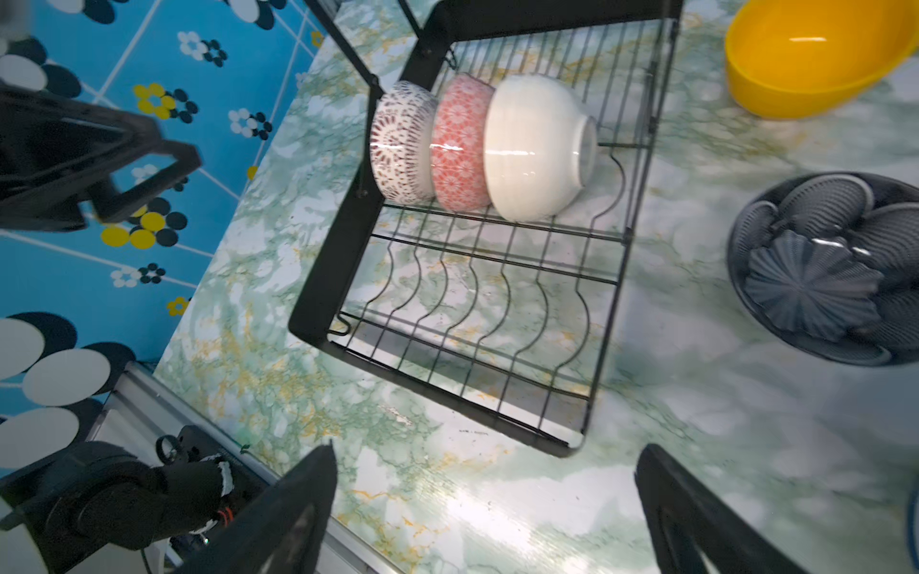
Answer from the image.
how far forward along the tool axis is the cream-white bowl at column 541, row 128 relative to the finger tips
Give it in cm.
The axial distance from the jaws to the cream-white bowl at column 541, row 128 is 19.5cm.

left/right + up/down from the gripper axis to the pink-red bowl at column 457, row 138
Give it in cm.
In the gripper frame, pointing the fingers straight at the pink-red bowl at column 457, row 138 calls for a shift of 1.8cm left and 6.8cm up.

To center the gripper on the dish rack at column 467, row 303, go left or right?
With respect to the fingers, the dish rack is located on the left.

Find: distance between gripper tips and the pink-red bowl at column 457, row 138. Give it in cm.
Right now, the pink-red bowl at column 457, row 138 is 23.0cm from the gripper tips.

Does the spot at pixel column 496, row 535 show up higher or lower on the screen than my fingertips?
In the image, the spot at pixel column 496, row 535 appears lower than the fingertips.

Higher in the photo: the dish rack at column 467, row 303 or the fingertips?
The dish rack at column 467, row 303 is higher in the photo.

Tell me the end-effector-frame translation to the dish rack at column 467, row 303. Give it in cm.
Using the gripper's own axes, the move from the fingertips to the dish rack at column 467, row 303 is 1.2cm left, 7.8cm down and 22.1cm forward.

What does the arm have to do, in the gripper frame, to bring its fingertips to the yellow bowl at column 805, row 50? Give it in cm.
The TCP reaches the yellow bowl at column 805, row 50 after a tool-frame translation of 28.2cm right, 13.1cm up and 27.2cm forward.

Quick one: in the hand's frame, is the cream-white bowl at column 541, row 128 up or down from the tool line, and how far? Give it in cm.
The gripper's vertical error to the cream-white bowl at column 541, row 128, expressed in its own frame, is 7.6cm up.

